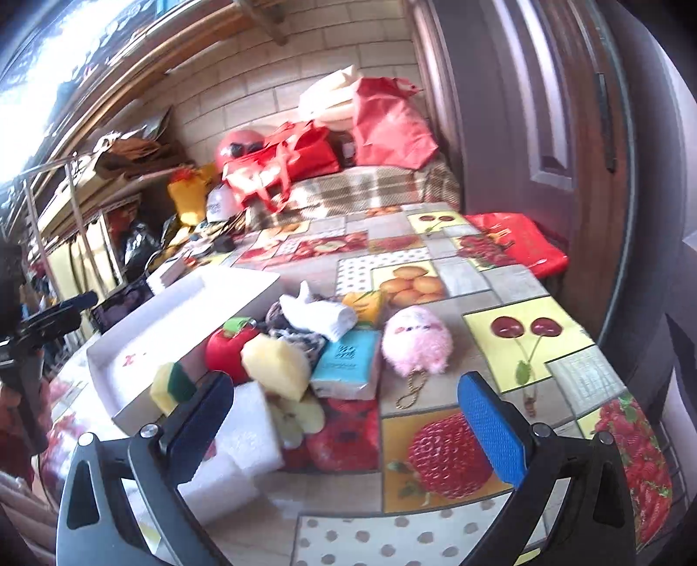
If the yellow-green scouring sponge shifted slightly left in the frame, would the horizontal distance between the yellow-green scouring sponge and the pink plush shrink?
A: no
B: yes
A

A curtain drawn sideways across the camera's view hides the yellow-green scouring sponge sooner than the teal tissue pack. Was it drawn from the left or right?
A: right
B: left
B

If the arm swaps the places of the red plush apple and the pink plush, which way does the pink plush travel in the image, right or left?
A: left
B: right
A

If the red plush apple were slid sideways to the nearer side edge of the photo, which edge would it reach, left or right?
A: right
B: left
B

